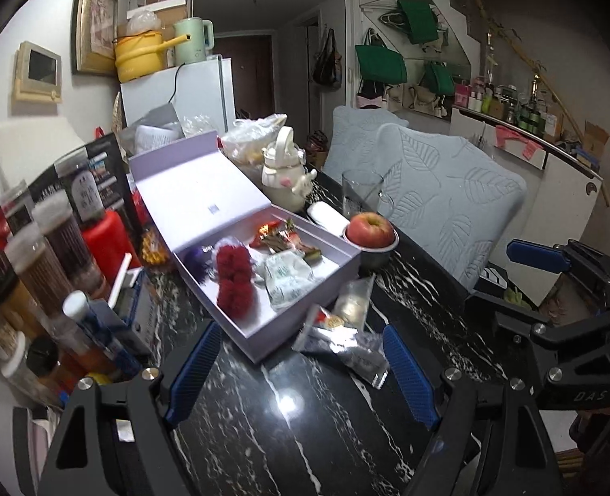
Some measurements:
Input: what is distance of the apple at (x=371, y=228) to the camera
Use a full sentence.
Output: The apple at (x=371, y=228) appears at a camera distance of 38.2 cm.
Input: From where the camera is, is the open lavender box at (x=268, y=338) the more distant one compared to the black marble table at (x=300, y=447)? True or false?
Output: True.
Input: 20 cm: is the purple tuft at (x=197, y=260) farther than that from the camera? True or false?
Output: True.
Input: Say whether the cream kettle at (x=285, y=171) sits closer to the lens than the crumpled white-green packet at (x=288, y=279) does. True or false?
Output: False.
